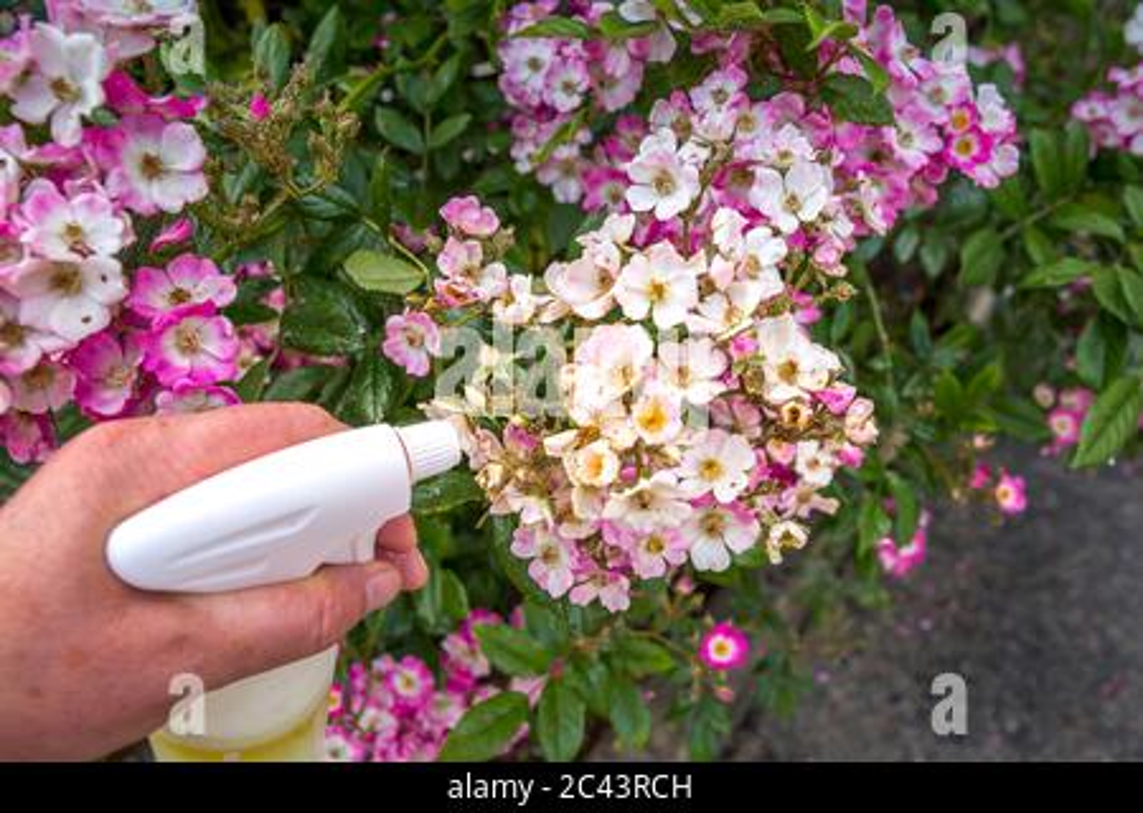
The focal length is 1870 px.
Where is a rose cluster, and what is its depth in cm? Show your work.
Pixel: (651, 397)
Edge pixels: (438, 260), (834, 509)
Size in pixels = sqrt((834 - 438)^2 + (509 - 260)^2) = 468 px
Actual size: about 15.1 cm
Depth = focal length * actual size / size in pixels = 1870 * 15.1 / 468 = 60.3 cm
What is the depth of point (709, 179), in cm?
65.2
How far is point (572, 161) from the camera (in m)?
0.814
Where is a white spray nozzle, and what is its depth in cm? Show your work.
Pixel: (280, 511)
Edge pixels: (115, 572), (458, 448)
Size in pixels = sqrt((458 - 115)^2 + (572 - 448)^2) = 365 px
Actual size: about 10.8 cm
Depth = focal length * actual size / size in pixels = 1870 * 10.8 / 365 = 55.3 cm
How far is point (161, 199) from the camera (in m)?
0.609
